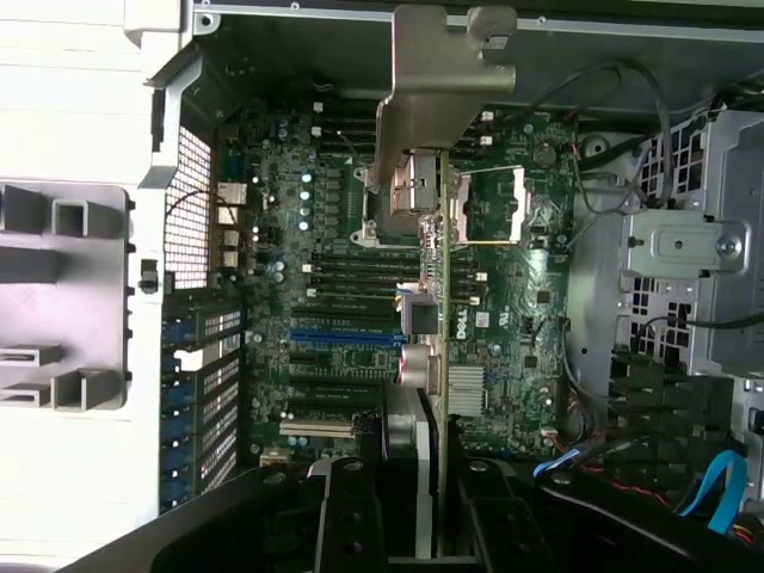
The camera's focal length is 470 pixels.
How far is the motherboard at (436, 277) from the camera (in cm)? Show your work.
Real size ≈ 29.0 cm
Opposite edges: (239, 283), (567, 274)
Size in the image = √((567 − 239)² + (283 − 274)²) = 328 px
Depth = focal length × real size / size in the image = 470 × 29.0 / 328 = 41.6 cm
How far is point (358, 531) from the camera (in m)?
0.078
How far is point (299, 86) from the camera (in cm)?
38.9
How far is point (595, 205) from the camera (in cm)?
42.2
